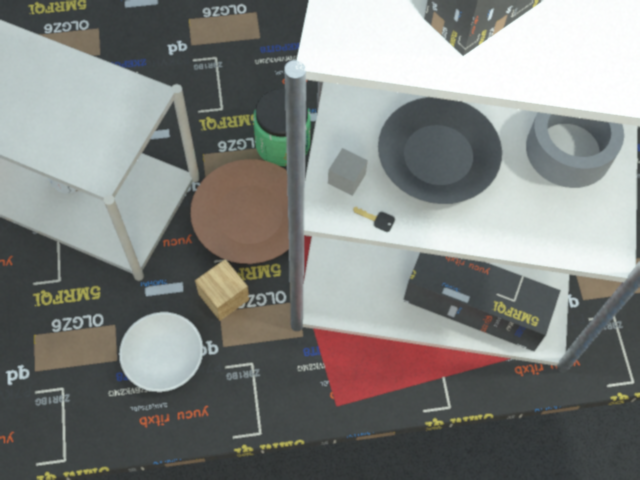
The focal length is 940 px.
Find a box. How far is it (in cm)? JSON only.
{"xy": [483, 298], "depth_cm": 134.3}
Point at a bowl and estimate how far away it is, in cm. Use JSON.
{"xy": [161, 351], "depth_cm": 138.8}
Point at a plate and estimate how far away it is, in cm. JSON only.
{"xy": [440, 150], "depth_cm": 115.7}
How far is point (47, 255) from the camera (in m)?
1.454
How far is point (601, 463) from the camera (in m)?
2.259
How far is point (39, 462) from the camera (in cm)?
132.0
